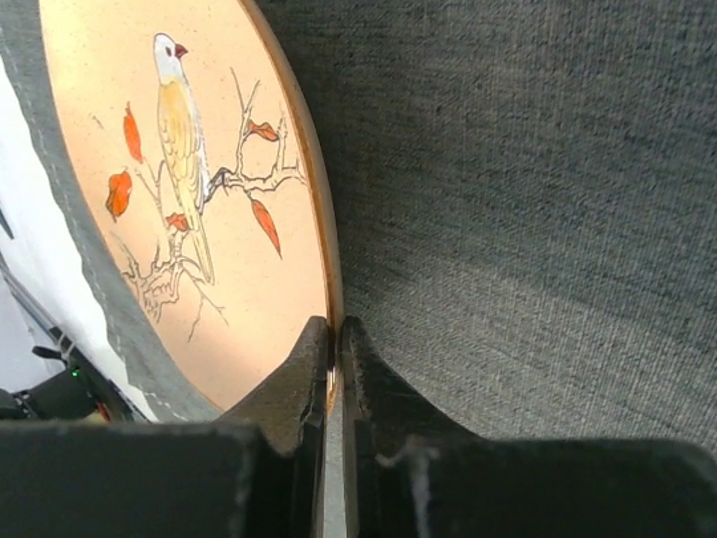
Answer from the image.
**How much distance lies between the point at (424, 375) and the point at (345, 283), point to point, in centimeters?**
4.2

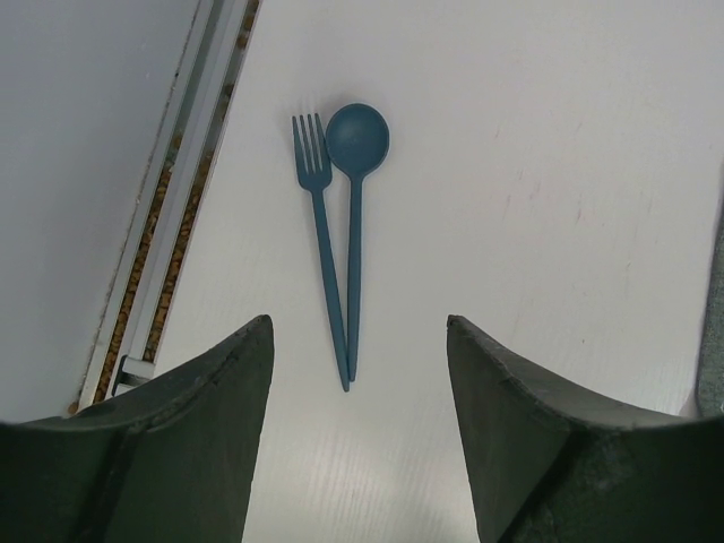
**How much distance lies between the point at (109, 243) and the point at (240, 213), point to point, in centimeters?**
11.0

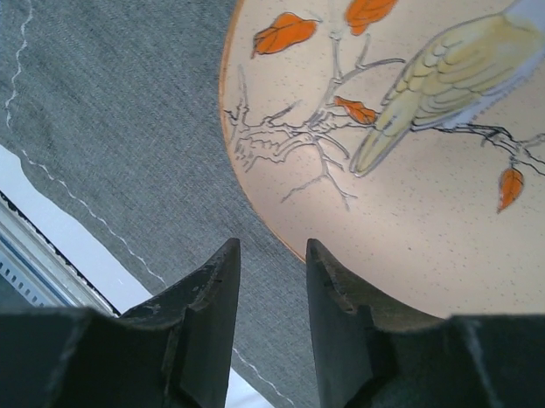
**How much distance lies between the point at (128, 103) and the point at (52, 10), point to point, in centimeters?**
7.1

